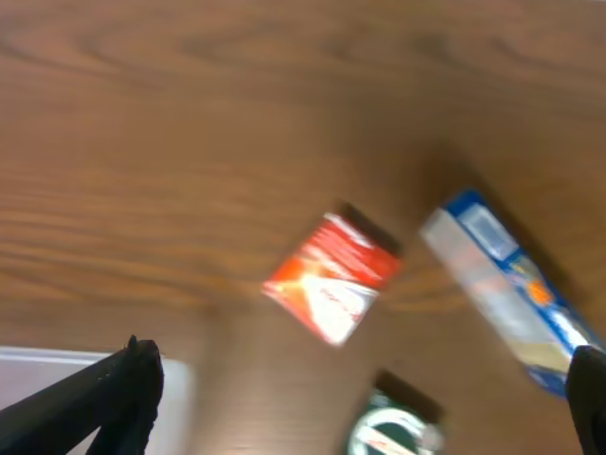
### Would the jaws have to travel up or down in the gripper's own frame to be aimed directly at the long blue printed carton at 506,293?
down

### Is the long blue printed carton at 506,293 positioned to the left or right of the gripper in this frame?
right

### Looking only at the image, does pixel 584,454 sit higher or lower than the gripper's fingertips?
lower

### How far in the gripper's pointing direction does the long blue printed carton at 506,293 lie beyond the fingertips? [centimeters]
around 16.2 centimeters

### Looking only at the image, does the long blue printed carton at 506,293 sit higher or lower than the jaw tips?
higher

